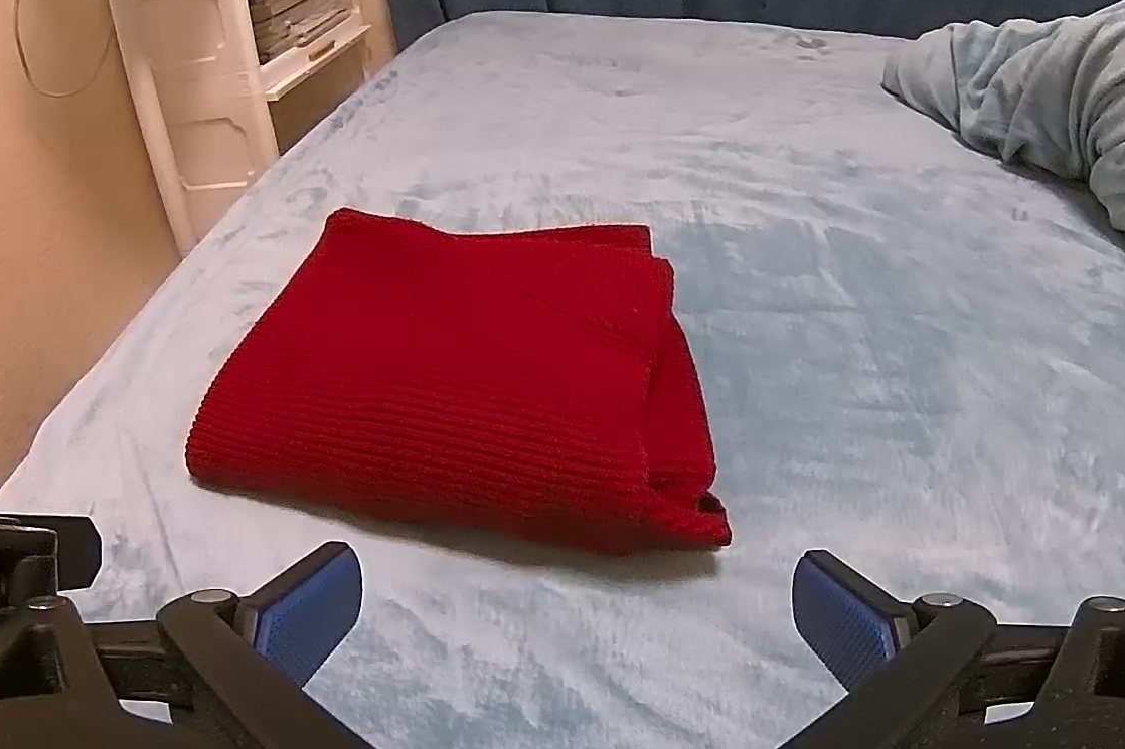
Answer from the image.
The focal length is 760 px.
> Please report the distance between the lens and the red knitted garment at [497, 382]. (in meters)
0.409 meters.
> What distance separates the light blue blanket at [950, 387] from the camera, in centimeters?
50.9 centimeters.
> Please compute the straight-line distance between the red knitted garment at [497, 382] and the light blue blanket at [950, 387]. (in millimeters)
333 millimeters.
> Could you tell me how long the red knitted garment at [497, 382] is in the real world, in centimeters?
30.6 centimeters.
